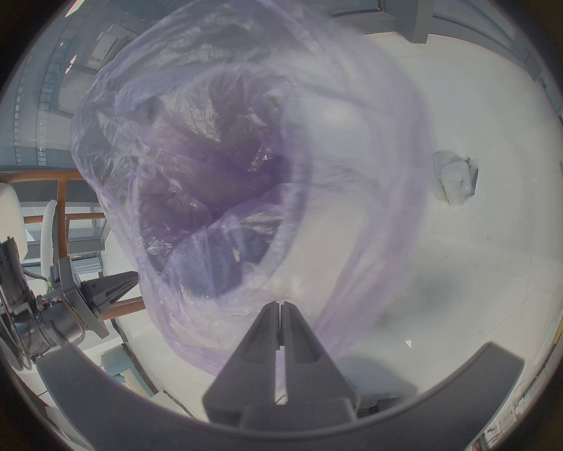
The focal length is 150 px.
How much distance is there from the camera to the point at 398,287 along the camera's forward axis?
9.36 inches

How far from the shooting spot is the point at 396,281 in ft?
0.79

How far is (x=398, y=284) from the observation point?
240 millimetres

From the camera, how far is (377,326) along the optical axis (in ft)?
0.85

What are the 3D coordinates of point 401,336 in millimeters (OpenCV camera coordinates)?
(271, 244, 236)

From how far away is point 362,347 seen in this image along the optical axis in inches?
10.65

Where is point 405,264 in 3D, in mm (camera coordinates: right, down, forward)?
(238, 72, 233)

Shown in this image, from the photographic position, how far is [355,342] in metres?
0.28

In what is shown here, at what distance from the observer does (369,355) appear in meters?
0.26

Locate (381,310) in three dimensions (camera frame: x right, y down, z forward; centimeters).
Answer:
(21.0, 17.3, 25.4)

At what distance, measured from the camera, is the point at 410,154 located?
226mm

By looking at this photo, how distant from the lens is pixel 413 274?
0.22 metres
